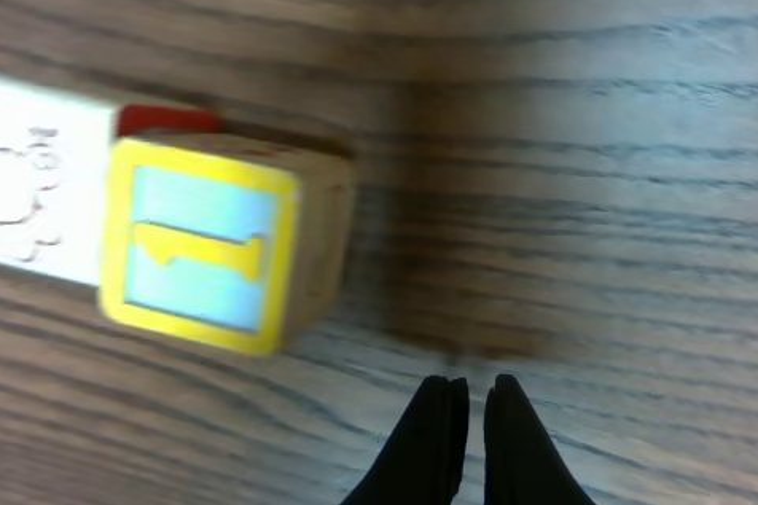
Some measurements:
<question>What's the sideways correction so the jaws line up with the yellow-rimmed cube @ (201, 244)?
1: right by 38 mm
2: left by 38 mm</question>
<answer>2</answer>
<question>Tell me the end-effector-frame translation to the white cube @ (10, 188).
1: left by 68 mm, down by 42 mm, forward by 2 mm
2: right by 68 mm, up by 42 mm, forward by 2 mm
3: left by 68 mm, up by 42 mm, forward by 2 mm
4: right by 68 mm, down by 42 mm, forward by 2 mm</question>
<answer>3</answer>
<question>In the wrist cam, what up/down offset separates the end effector's pointing axis from the yellow-rimmed cube @ (201, 244)?
1: down by 35 mm
2: up by 35 mm</question>
<answer>2</answer>
